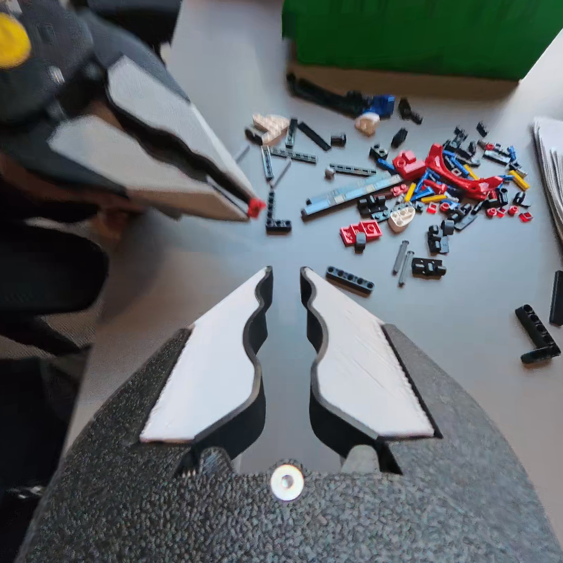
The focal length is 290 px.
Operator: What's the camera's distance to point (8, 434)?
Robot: 22.1 centimeters or so.
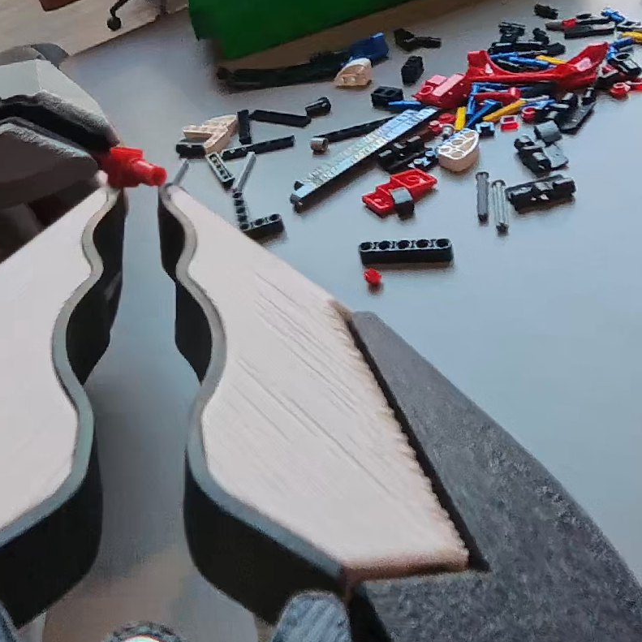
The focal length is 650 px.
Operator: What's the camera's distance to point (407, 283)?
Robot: 30.3 centimeters or so.
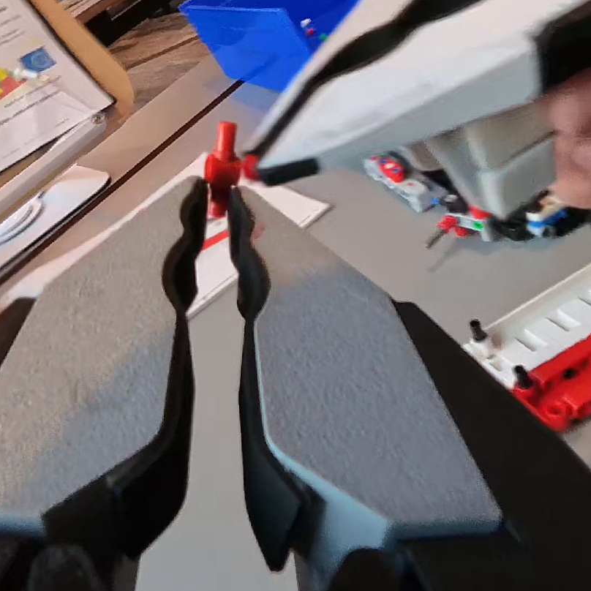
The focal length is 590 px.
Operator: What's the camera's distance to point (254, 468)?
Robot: 7.7 centimeters or so.
